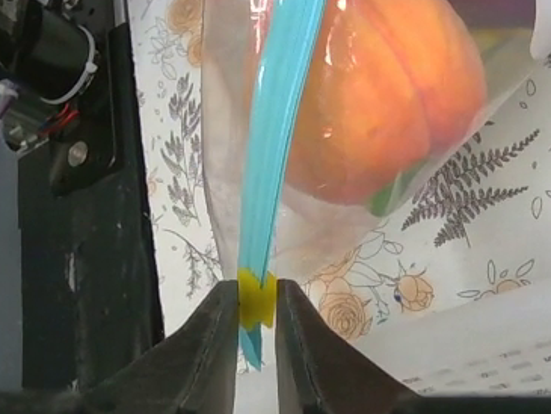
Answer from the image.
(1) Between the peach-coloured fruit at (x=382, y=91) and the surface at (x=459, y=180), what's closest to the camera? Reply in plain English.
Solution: Between the peach-coloured fruit at (x=382, y=91) and the surface at (x=459, y=180), the one that comes first in depth is the peach-coloured fruit at (x=382, y=91).
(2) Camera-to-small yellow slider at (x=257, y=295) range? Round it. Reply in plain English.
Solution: The estimated depth of the small yellow slider at (x=257, y=295) from the camera is 0.15 meters.
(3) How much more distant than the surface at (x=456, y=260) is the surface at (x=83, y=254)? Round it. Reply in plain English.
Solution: The camera's distance to the surface at (x=83, y=254) is greater than its distance to the surface at (x=456, y=260) by 0.13 meters.
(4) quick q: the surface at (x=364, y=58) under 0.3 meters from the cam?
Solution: yes
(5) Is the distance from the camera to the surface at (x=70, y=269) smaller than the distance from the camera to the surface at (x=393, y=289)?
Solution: no
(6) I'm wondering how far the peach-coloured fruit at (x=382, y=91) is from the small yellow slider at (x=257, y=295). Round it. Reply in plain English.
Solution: In the real scene, the small yellow slider at (x=257, y=295) and the peach-coloured fruit at (x=382, y=91) are separated by 0.06 meters, point to point.
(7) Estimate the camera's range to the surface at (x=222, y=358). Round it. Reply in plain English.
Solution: Measured from the camera, the surface at (x=222, y=358) is 0.10 meters away.
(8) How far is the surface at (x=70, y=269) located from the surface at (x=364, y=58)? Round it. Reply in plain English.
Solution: The Euclidean distance from the surface at (x=70, y=269) to the surface at (x=364, y=58) measures 0.32 meters.
